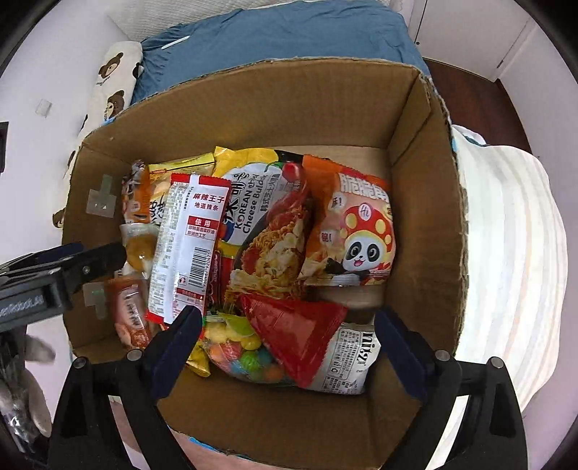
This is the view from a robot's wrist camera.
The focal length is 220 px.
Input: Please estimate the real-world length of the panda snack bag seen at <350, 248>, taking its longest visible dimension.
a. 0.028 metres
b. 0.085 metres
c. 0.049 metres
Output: b
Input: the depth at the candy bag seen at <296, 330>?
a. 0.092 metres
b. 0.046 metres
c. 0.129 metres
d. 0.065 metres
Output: c
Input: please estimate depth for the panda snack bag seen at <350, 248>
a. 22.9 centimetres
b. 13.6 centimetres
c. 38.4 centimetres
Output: b
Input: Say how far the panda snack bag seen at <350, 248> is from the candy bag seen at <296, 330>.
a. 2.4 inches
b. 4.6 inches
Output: a
